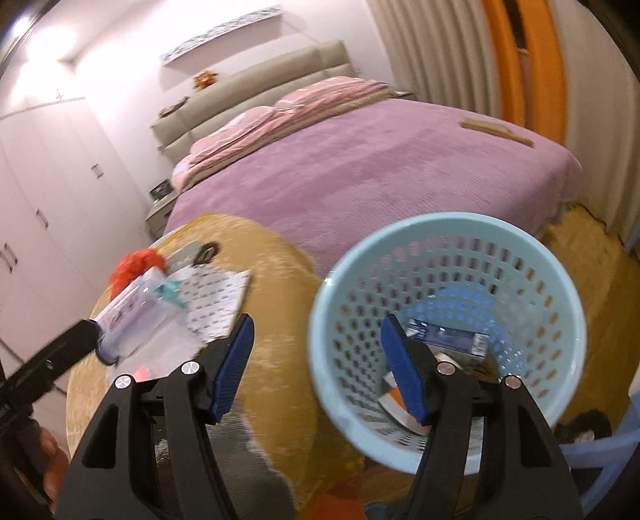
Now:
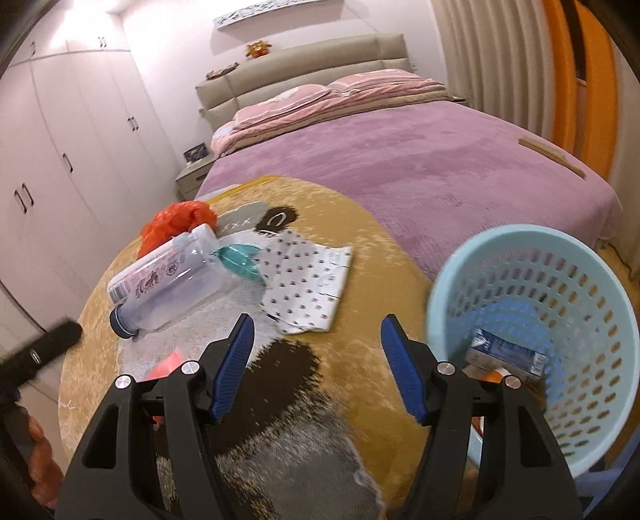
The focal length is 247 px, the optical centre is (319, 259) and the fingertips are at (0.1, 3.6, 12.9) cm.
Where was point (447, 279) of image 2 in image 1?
[331, 283]
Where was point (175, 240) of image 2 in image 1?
[133, 283]
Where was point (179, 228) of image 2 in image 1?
[136, 273]
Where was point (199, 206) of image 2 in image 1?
[148, 253]
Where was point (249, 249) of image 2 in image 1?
[176, 284]
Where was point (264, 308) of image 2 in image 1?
[188, 326]
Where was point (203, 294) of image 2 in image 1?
[157, 322]
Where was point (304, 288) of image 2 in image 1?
[217, 307]
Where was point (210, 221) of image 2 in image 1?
[159, 263]
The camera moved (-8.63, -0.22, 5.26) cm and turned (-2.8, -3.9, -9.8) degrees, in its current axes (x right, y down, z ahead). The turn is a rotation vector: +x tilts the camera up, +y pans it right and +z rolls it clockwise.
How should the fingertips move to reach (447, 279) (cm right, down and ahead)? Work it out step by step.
In image 1: (331, 283)
Lens distortion: too large to triangulate
Depth ≈ 19.7 cm
Right of the camera ≈ 11.2 cm
Down from the camera ≈ 1.7 cm
From the fingertips = (right, down, depth) - fingertips = (11.2, 1.7, 19.7) - (0.1, 3.6, 12.9) = (11.1, -1.9, 6.8) cm
Between the fingers? no
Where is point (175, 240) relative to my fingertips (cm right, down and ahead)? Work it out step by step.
In image 1: (133, 283)
Lens distortion: too large to triangulate
Depth ≈ 24.8 cm
Right of the camera ≈ -16.6 cm
Down from the camera ≈ -2.2 cm
From the fingertips = (right, down, depth) - fingertips = (-16.6, -2.2, 24.8) - (0.1, 3.6, 12.9) = (-16.7, -5.8, 11.9) cm
Between the fingers? no
